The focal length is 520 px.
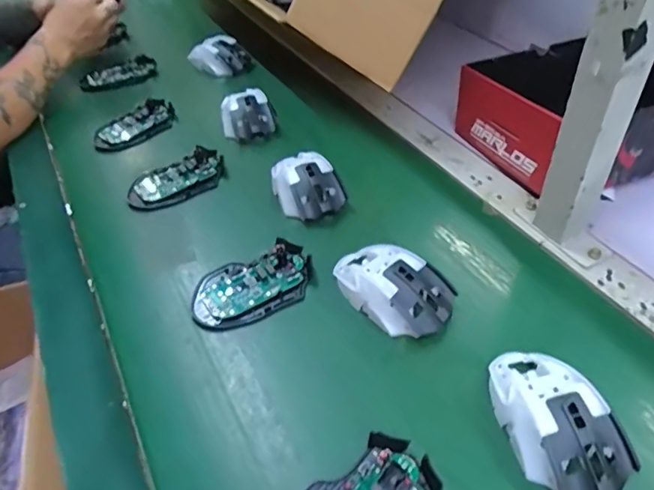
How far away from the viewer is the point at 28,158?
0.658 meters

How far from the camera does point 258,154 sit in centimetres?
65.1

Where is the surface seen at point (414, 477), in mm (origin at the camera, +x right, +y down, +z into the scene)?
(58, 155, 344)

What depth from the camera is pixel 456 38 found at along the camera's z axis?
0.817m

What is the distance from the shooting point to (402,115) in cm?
69.6

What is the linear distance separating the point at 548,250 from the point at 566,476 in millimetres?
231

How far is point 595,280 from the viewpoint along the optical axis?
18.69 inches

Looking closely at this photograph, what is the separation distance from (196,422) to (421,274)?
219 mm

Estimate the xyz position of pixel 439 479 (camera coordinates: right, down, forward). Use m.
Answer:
(0.074, 0.155, 0.340)

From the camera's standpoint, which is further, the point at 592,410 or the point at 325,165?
the point at 325,165

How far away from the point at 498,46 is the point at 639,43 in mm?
504

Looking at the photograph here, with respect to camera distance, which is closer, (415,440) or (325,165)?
(415,440)

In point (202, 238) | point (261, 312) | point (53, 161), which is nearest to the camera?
point (261, 312)

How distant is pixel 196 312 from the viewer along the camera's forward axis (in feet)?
1.522

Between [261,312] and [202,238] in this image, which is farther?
[202,238]

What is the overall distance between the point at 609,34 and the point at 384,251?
0.239 m

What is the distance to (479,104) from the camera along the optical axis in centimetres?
60.1

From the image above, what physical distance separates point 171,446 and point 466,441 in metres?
0.215

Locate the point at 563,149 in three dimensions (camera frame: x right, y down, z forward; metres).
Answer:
(0.209, -0.084, 0.456)

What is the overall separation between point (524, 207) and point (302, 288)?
25.7 cm

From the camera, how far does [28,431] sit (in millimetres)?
705

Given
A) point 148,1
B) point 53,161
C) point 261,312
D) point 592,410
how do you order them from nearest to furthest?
point 592,410
point 261,312
point 53,161
point 148,1

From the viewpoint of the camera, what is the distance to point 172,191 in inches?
23.04
